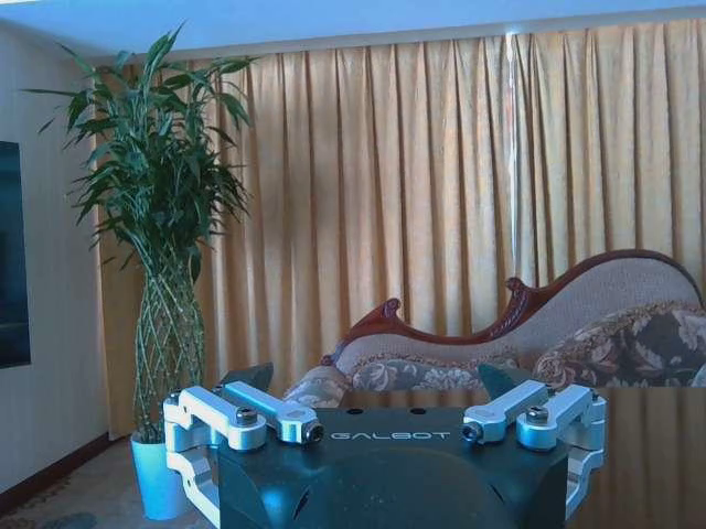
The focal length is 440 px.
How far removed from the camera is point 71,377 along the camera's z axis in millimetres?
2428

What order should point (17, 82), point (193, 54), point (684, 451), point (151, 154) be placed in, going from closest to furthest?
point (684, 451) < point (151, 154) < point (17, 82) < point (193, 54)

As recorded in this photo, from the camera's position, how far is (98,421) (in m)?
2.629

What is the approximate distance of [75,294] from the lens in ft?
8.171

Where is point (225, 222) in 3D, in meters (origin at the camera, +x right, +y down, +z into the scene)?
(-0.790, -0.295, 2.651)

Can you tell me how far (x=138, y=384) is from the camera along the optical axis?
74.79 inches

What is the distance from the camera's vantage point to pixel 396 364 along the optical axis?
1.777 m

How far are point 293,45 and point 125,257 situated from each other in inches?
64.66

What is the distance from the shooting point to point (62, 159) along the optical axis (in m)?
2.422

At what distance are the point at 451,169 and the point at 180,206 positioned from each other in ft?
4.943

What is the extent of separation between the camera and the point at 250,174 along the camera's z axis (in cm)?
263.5

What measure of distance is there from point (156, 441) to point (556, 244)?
2328mm

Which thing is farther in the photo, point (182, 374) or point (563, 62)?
point (563, 62)

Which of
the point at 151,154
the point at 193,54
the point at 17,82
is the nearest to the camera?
the point at 151,154

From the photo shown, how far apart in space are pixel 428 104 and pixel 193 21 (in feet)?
4.334

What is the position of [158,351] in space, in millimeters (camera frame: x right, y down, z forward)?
(-863, 354, 1898)

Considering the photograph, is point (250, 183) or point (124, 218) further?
point (250, 183)

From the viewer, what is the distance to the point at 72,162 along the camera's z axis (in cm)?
249.6

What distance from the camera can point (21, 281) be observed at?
1.827 m

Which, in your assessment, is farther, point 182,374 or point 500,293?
point 500,293

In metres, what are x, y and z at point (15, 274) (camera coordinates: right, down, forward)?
(-1.437, 0.020, 1.825)

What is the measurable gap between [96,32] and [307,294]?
68.90 inches

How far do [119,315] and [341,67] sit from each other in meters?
2.039
